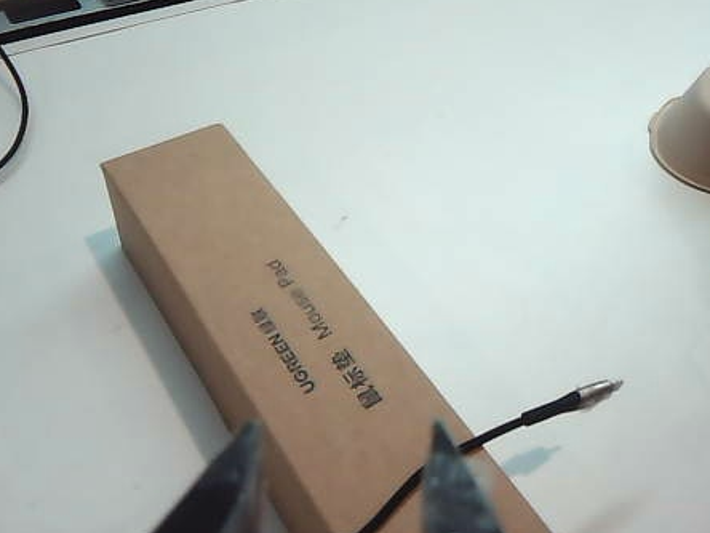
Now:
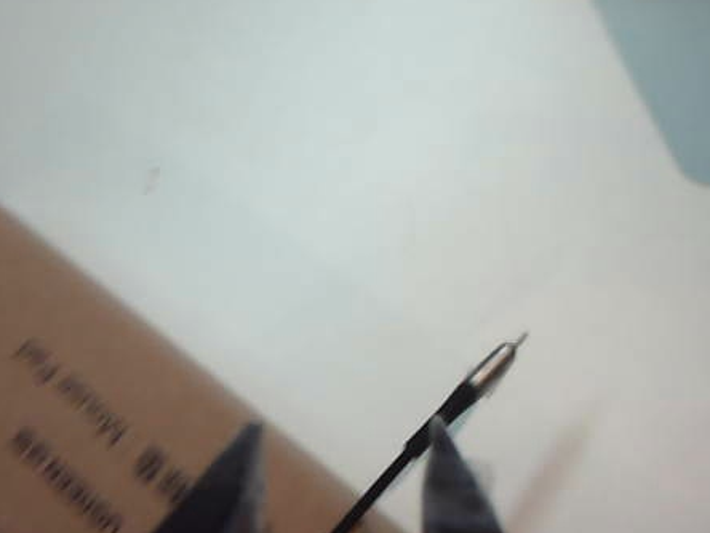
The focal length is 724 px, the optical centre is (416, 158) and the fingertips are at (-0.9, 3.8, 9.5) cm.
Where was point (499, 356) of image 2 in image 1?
[601, 385]
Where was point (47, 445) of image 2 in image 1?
[274, 324]
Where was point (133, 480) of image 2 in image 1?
[328, 365]
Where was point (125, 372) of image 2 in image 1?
[338, 300]
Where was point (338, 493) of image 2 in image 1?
[463, 428]
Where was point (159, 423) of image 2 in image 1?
[352, 338]
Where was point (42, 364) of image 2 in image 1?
[283, 276]
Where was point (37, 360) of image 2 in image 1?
[280, 273]
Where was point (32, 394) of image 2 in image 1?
[273, 290]
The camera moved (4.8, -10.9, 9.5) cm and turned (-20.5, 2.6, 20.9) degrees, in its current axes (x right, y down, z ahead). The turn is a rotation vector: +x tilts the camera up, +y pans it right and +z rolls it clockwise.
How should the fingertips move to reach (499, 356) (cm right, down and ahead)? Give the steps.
Match in image 1: (601, 385)
Lens distortion: small
With the camera's turn undone = (601, 385) rotated by (20.5, -2.6, -20.9) degrees = (582, 52)
Parallax in y = 52 - 356 = -304 px
Pixels from centre = 52 - 158 = -106 px
Depth = (focal length · move down - pixels from centre · move ahead) / parallax = (724 · (-10.9) - (-106) · 9.5) / (-304) = (-7891.6 - (-1007)) / (-304) = -6884.6 / (-304) = 22.6 cm
Right of the camera = (x - centre x) · depth / focal length = (499 - 416) · 22.6 / 724 = 2.6 cm
Down from the camera = (y - centre y) · depth / focal length = (356 - 158) · 22.6 / 724 = 6.2 cm
Offset = (right, down, depth) - fingertips = (2.6, 6.2, 22.6) - (-0.9, 3.8, 9.5) = (3.5, 2.4, 13.1) cm
Would the fingertips close on that exact spot? no
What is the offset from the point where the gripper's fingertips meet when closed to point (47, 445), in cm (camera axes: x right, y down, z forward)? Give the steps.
Match in image 1: (274, 324)
Lens distortion: small
With the camera's turn undone = (274, 324) rotated by (20.5, -2.6, -20.9) degrees = (265, 112)
Parallax in y = 112 - 445 = -333 px
Pixels from centre = 112 - 158 = -46 px
Depth = (focal length · move down - pixels from centre · move ahead) / parallax = (724 · (-10.9) - (-46) · 9.5) / (-333) = (-7891.6 - (-437)) / (-333) = -7454.6 / (-333) = 22.4 cm
Right of the camera = (x - centre x) · depth / focal length = (47 - 416) · 22.4 / 724 = -11.4 cm
Down from the camera = (y - centre y) · depth / focal length = (445 - 158) · 22.4 / 724 = 8.9 cm
Offset = (right, down, depth) - fingertips = (-11.4, 8.9, 22.4) - (-0.9, 3.8, 9.5) = (-10.5, 5.1, 12.9) cm
Would the fingertips close on that exact spot? no
